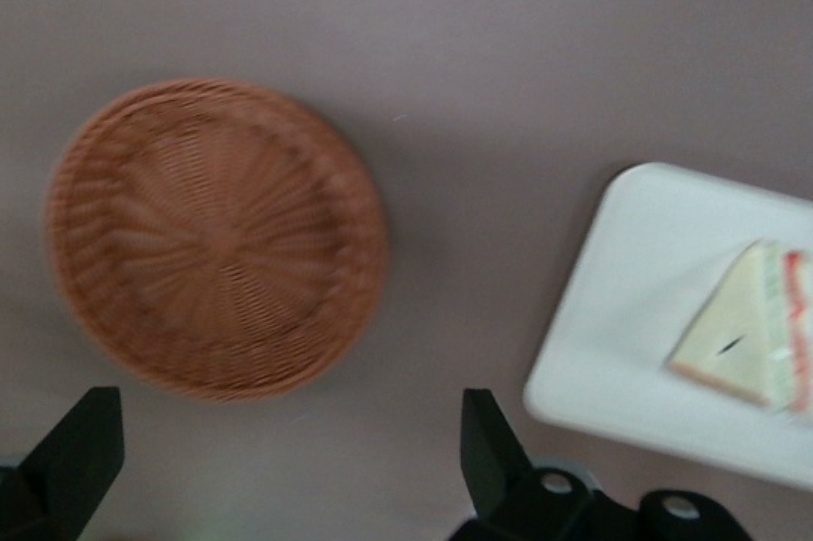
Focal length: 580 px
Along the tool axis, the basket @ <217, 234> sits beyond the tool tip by 37.2 centimeters.
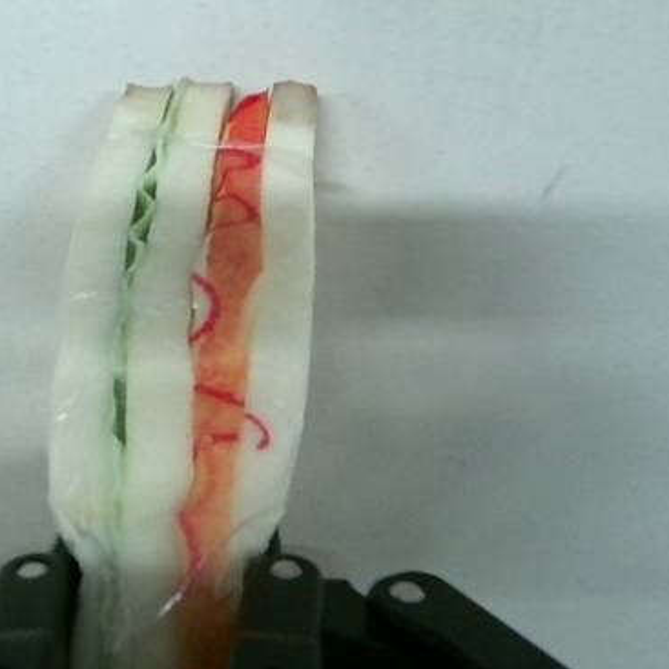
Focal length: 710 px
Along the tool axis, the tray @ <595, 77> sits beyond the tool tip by 3.2 centimeters.
